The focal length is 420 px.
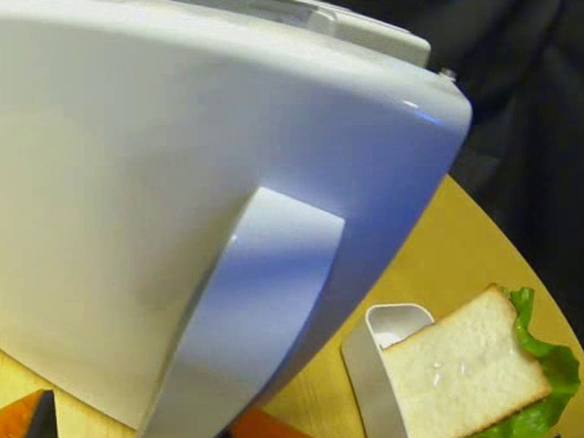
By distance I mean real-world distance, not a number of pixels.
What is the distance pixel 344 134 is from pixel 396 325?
1.003 feet

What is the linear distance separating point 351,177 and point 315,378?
0.816 feet

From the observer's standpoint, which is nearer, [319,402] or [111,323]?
[111,323]

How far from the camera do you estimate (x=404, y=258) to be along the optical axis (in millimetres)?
447

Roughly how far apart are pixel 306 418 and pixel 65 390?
0.164 metres

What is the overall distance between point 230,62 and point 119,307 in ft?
0.325

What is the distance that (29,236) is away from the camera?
0.119 m

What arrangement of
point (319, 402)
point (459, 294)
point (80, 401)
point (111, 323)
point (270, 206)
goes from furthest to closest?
1. point (459, 294)
2. point (319, 402)
3. point (80, 401)
4. point (111, 323)
5. point (270, 206)

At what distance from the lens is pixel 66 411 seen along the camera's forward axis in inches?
7.83

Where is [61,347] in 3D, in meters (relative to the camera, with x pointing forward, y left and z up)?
(0.163, 0.104, -0.071)

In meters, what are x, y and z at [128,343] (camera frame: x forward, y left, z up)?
(0.141, 0.059, -0.055)

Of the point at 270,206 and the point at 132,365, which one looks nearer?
the point at 270,206

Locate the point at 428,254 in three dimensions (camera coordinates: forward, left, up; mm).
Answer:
(468, -165, -44)

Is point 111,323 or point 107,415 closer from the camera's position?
point 111,323

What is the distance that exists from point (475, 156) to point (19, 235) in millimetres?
933

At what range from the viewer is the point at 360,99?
7.3 cm

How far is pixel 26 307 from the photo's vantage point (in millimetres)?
150

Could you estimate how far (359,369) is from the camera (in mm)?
286

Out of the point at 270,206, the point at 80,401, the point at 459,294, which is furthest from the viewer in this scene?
the point at 459,294

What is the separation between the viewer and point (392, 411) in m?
0.241

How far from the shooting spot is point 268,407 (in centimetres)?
25.6

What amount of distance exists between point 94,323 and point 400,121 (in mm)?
133

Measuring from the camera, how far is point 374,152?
0.257ft
